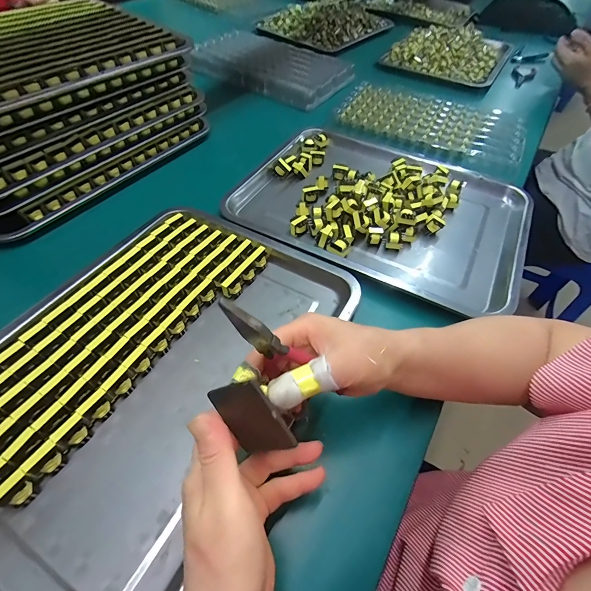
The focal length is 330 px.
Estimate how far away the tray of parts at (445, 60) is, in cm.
87.5
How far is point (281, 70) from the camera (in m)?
0.74
